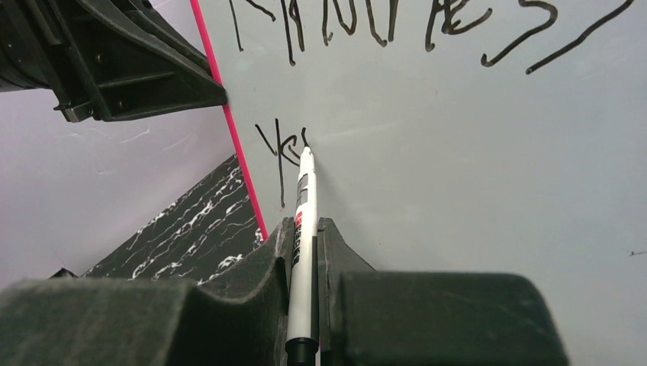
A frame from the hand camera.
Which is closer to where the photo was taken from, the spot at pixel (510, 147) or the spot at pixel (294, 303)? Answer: the spot at pixel (294, 303)
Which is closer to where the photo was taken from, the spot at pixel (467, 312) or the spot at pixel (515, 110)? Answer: the spot at pixel (467, 312)
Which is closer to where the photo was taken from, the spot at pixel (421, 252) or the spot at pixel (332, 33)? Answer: the spot at pixel (332, 33)
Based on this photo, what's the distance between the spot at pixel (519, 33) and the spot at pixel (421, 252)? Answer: roughly 128mm
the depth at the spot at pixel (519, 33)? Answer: roughly 132mm
